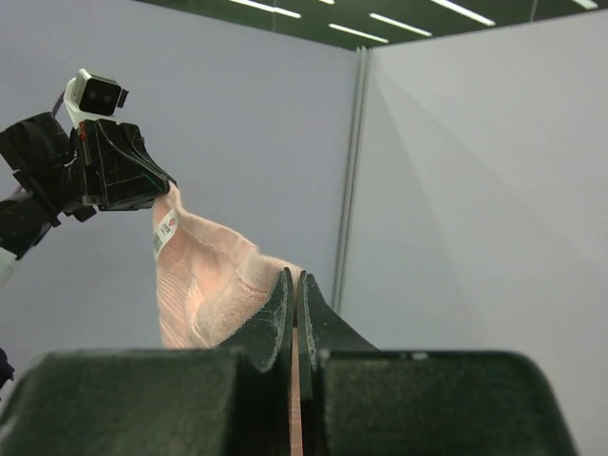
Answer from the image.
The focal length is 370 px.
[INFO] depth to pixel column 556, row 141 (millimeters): 673
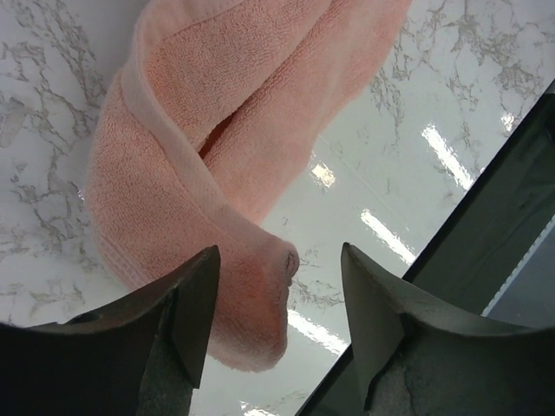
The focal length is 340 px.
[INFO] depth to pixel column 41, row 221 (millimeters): 193
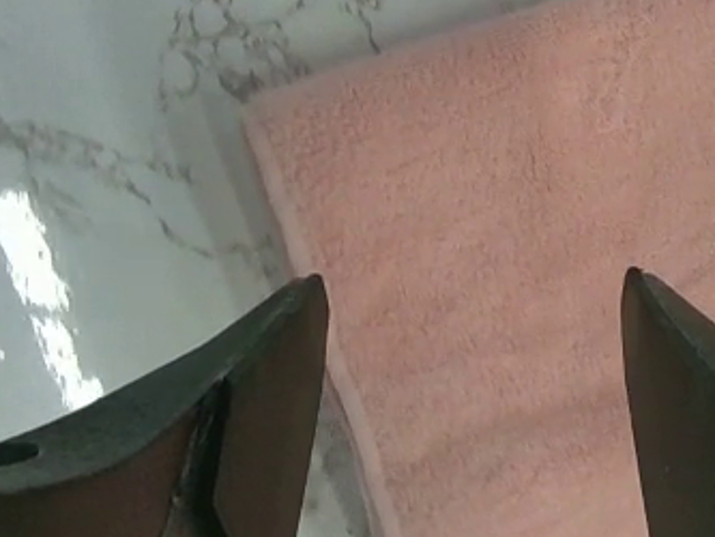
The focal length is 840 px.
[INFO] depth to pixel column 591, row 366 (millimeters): 263
